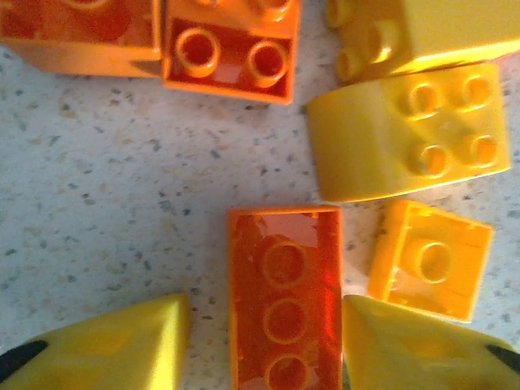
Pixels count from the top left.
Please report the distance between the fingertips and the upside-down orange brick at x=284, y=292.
Approximately 0.4 inches.
